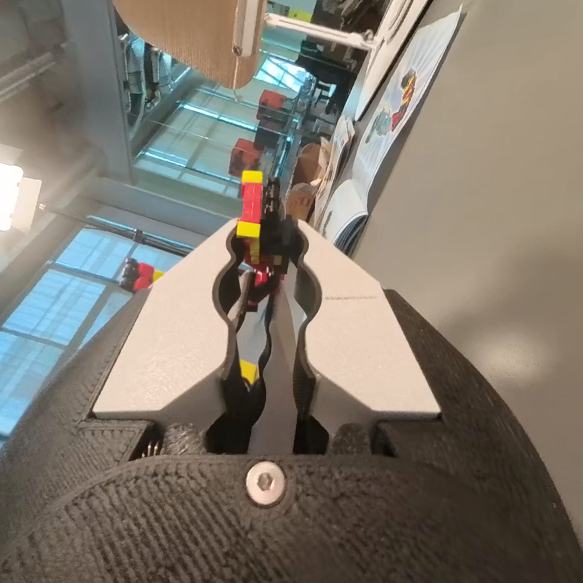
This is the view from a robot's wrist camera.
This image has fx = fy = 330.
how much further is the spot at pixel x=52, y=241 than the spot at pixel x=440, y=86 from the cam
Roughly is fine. around 3.1 meters
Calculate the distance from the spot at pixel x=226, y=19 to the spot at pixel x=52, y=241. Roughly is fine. around 3.9 meters
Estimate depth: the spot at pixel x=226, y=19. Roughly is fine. around 0.4 meters
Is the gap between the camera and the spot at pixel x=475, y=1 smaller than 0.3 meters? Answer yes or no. yes
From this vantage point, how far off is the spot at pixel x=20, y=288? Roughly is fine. around 3.1 meters
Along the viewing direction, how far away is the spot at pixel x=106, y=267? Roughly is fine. around 3.5 meters
